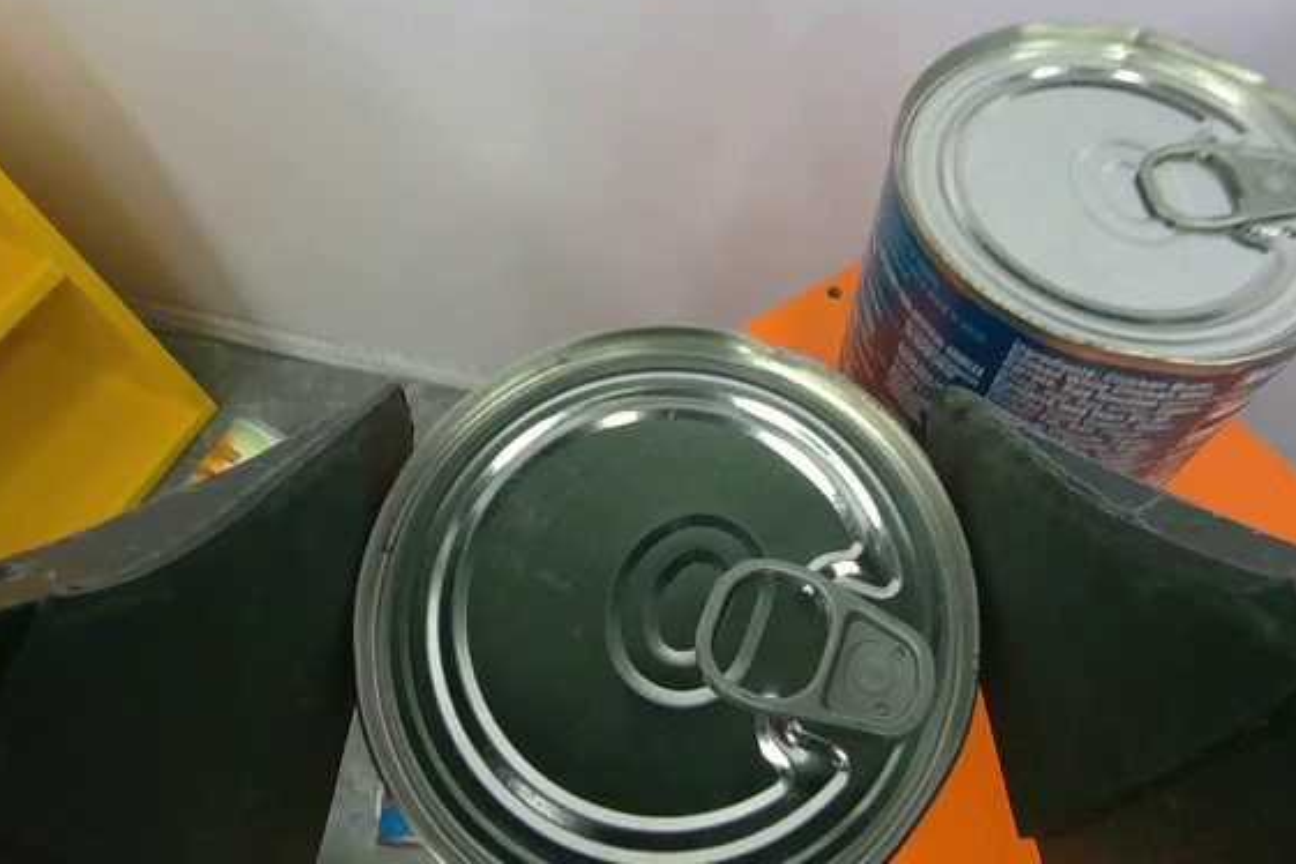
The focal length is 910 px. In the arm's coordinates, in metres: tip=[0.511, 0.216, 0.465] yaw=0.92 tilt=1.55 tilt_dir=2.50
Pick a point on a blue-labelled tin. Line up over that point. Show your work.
Blue-labelled tin: pixel (1121, 227)
Spot straight below the gripper: (665, 414)
Offset right in the picture ≈ 0.083 m
Offset up in the picture ≈ 0.034 m
Picture right, in the arm's axes = (cos(yaw), sin(yaw)) = (cos(0.92), sin(0.92)) = (0.606, 0.796)
Picture up, in the arm's axes = (-sin(yaw), cos(yaw)) = (-0.796, 0.606)
Move = offset right × picture right + offset up × picture up = 0.083 × (0.606, 0.796) + 0.034 × (-0.796, 0.606) = (0.023, 0.087) m
New position = tip + move = (0.511, 0.216) + (0.023, 0.087) = (0.534, 0.303) m
Distance to move = √(0.023² + 0.087²) = 0.090 m
Already lined up (within 0.02 m)? 0.090 ≥ 0.02, so no
